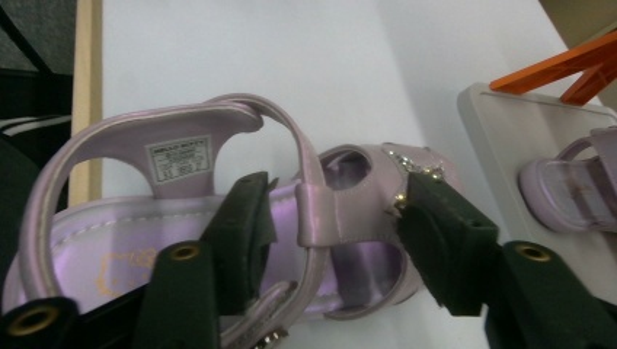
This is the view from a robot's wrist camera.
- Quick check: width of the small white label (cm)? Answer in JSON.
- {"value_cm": 1.7}
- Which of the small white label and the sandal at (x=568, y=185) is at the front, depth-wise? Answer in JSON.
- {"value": "small white label"}
